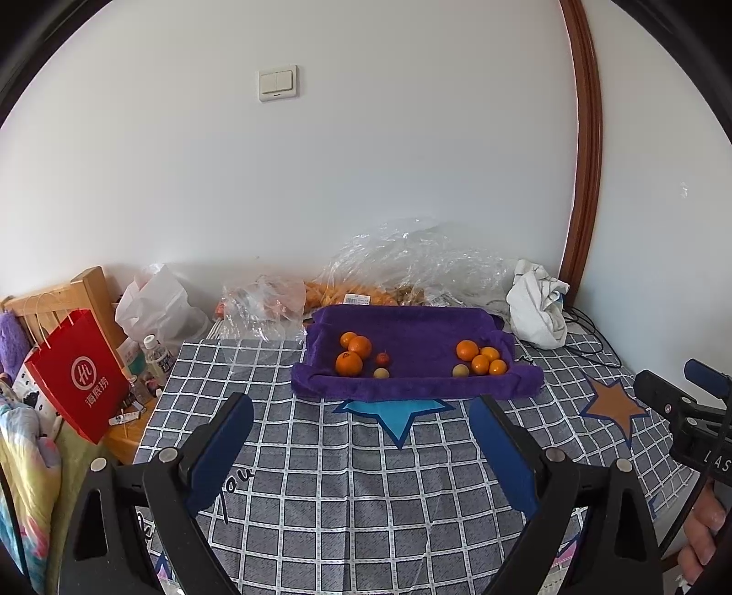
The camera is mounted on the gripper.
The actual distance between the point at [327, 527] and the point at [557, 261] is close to 86.7 cm.
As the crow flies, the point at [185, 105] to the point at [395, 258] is 65.8 cm.
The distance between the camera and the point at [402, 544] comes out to 22.8 cm.
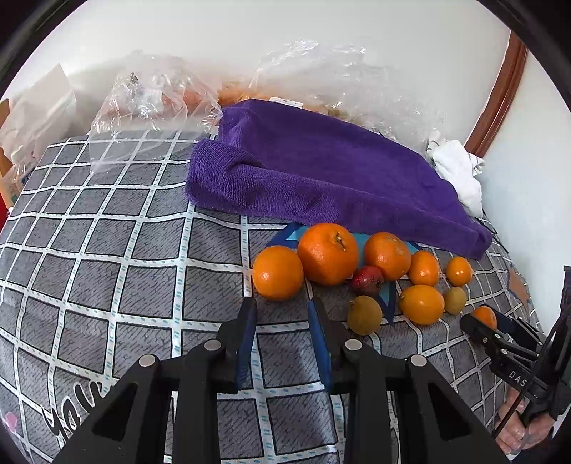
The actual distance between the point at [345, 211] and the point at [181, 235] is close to 12.5 cm.
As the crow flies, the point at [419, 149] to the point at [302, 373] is 53.6 cm.
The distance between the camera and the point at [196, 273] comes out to 12.5 cm.
